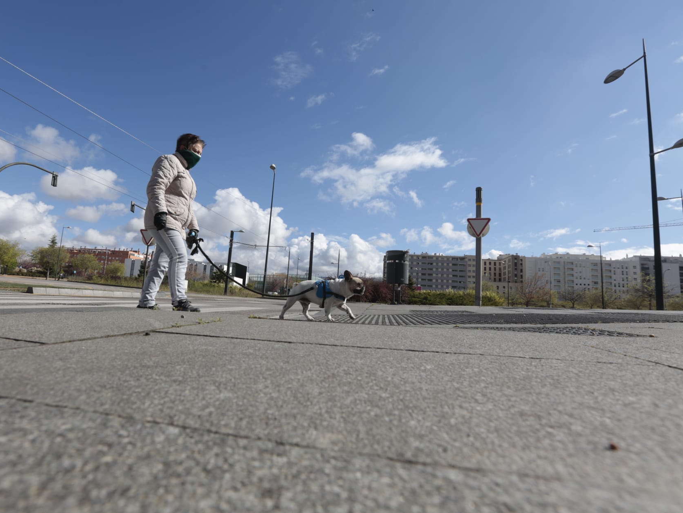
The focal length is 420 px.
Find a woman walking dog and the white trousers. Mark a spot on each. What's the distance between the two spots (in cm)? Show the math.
Woman walking dog: pixel (171, 221), depth ≈ 381.1 cm
White trousers: pixel (164, 262), depth ≈ 388.9 cm
Gap in the image plane ≈ 38.4 cm
Depth gap = 388.9 − 381.1 = 7.8 cm
Distance = √(gap in the image plane² + depth gap²) = √(38.4² + 7.8²) = 39.2 cm
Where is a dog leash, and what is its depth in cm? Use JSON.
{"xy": [242, 285], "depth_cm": 387.6}
